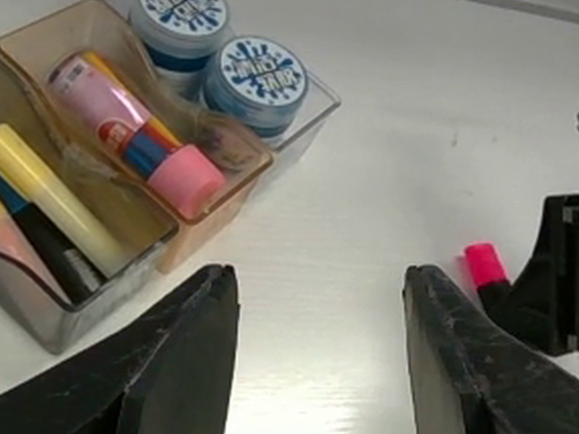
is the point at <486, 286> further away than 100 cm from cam no
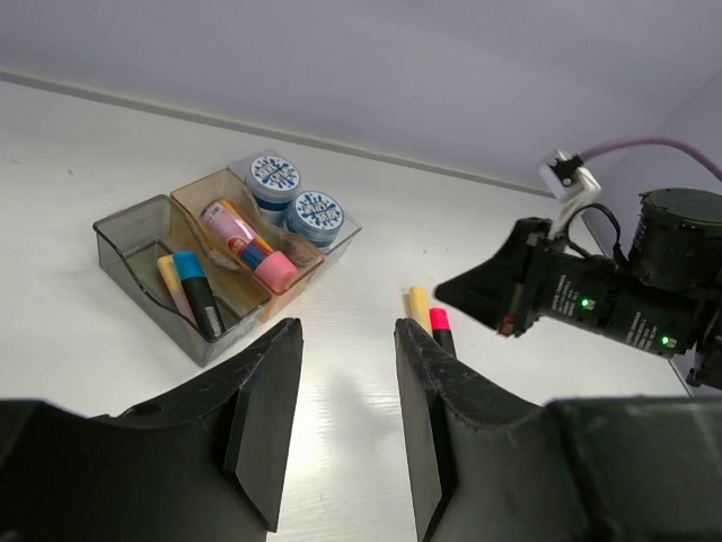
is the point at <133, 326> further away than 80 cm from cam no
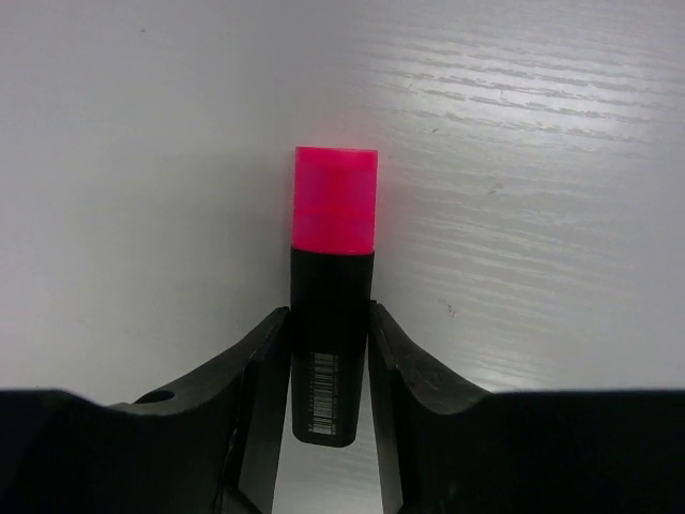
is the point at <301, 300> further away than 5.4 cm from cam yes
